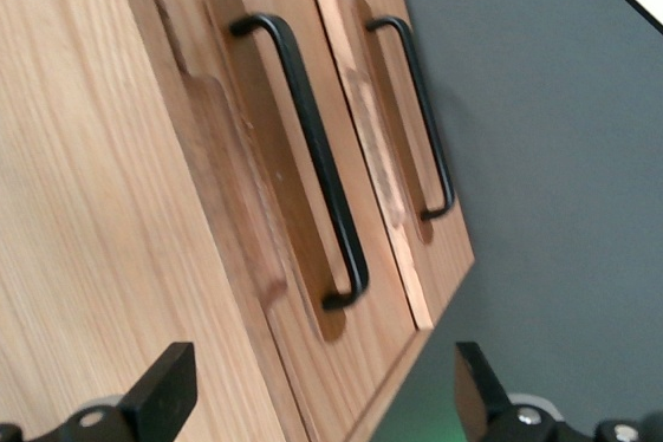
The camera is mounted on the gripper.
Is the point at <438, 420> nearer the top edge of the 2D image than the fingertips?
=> No.
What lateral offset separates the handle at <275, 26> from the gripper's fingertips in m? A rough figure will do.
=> 0.03 meters left.
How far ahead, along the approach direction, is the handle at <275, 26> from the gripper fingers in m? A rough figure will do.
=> Approx. 0.09 meters.
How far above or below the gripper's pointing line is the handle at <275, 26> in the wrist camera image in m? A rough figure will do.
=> 0.13 meters up.
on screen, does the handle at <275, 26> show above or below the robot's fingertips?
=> Above.
